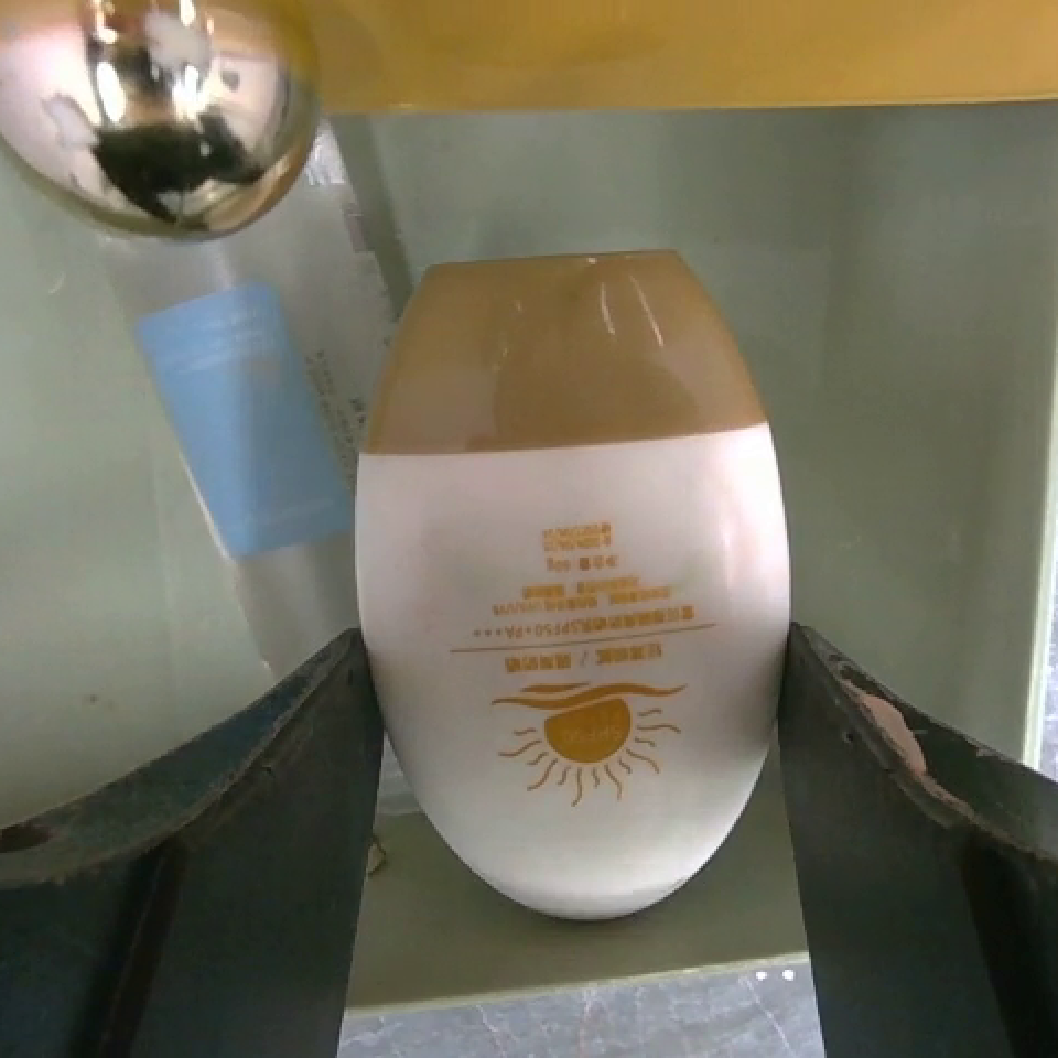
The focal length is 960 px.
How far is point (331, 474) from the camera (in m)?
0.204
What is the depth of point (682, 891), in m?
0.154
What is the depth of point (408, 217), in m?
0.197
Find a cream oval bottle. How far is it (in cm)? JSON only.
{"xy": [569, 519], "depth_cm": 11.8}
